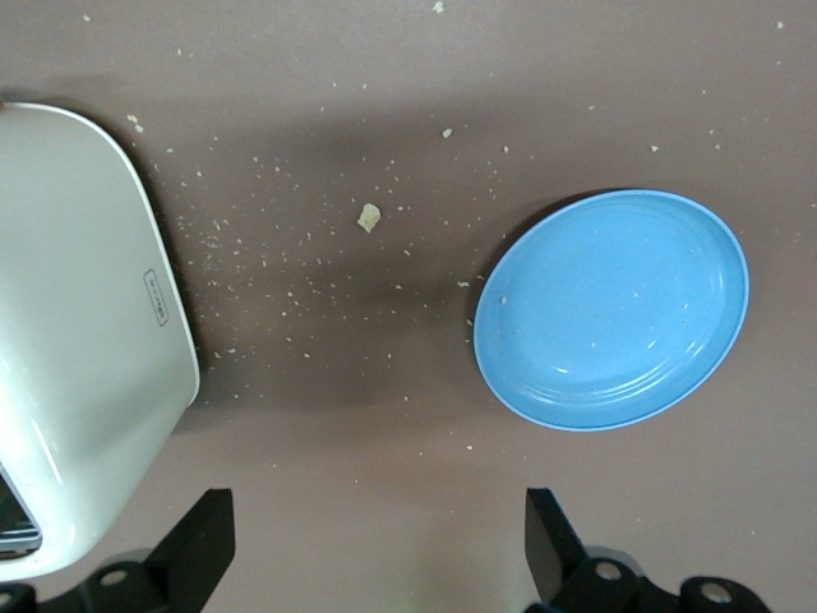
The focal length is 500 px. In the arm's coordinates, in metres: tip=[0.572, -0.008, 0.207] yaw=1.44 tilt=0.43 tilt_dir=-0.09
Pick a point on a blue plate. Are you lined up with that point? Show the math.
Blue plate: pixel (610, 309)
Going straight down, the gripper lands at: (391, 248)
Gap right in the picture ≈ 0.165 m
Gap up in the picture ≈ -0.053 m
Picture right, in the arm's axes = (cos(yaw), sin(yaw)) = (cos(1.44), sin(1.44)) = (0.130, 0.991)
Picture up, in the arm's axes = (-sin(yaw), cos(yaw)) = (-0.991, 0.130)
Move = gap right × picture right + gap up × picture up = 0.165 × (0.130, 0.991) + (-0.053) × (-0.991, 0.130) = (0.074, 0.157) m
New position = tip + move = (0.572, -0.008) + (0.074, 0.157) = (0.646, 0.149) m
Length of the move = √(0.074² + 0.157²) = 0.174 m
Lined up (within 0.02 m)? 0.174 ≥ 0.02, so no
